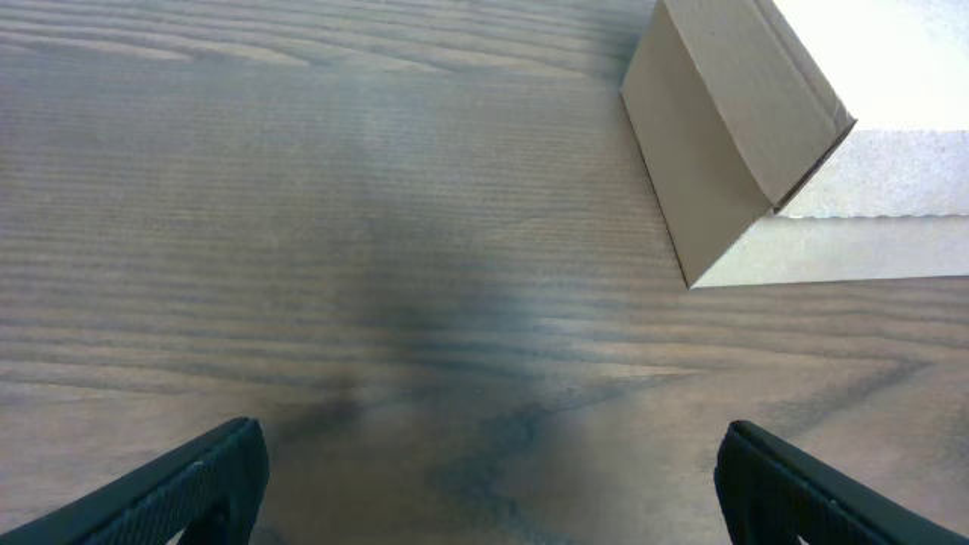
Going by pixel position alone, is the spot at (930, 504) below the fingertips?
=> Yes
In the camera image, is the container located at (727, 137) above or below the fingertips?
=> Above
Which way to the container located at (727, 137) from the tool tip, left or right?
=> Right
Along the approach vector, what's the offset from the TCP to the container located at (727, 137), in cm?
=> 12.2 centimetres
